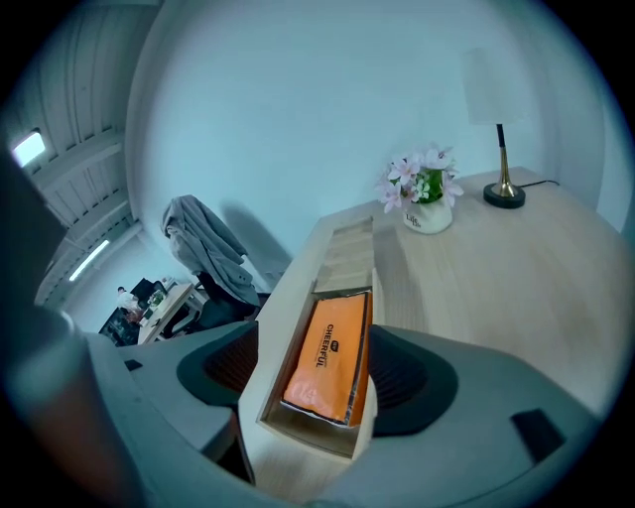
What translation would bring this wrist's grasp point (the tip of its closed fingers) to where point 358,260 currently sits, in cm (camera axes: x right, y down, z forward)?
(8.5, -4.0, 14.9)

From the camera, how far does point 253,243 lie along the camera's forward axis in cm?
108.7

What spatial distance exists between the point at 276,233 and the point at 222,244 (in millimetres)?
365

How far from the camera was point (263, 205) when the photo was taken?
0.837 meters

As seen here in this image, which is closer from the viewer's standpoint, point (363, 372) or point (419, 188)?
point (363, 372)

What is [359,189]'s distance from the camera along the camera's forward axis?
601 millimetres

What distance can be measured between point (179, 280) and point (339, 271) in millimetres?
3520

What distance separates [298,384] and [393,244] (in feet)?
1.132

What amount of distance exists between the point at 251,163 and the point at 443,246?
0.874m

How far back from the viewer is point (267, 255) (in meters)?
1.117

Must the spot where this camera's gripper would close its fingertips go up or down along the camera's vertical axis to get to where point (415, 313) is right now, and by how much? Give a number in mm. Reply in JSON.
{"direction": "down", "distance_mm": 41}

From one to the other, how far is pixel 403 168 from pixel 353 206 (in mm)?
420

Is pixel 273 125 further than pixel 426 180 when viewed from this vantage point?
Yes

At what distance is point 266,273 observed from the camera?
1.278m

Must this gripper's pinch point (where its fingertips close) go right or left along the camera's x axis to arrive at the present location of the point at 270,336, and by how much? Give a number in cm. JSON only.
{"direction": "left", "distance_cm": 9.0}

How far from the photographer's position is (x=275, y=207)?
81.8cm

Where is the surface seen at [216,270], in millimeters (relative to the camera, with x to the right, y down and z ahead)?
(-570, 102, 785)

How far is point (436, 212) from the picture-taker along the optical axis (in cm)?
26.7

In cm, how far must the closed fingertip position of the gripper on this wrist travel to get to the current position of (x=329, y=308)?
10.1

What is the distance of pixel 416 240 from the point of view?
12.37 inches

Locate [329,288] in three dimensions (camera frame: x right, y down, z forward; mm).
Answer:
(26, 57, 238)

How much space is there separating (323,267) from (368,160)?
1.623 ft

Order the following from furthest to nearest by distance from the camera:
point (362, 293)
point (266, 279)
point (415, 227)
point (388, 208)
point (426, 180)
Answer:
point (266, 279) > point (415, 227) > point (388, 208) > point (426, 180) > point (362, 293)

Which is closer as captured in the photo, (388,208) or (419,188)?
(419,188)

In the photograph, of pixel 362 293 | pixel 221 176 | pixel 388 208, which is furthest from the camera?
pixel 221 176

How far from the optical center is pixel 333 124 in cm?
47.3

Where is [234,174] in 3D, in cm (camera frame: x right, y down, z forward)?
(-46.9, -46.7, 76.4)
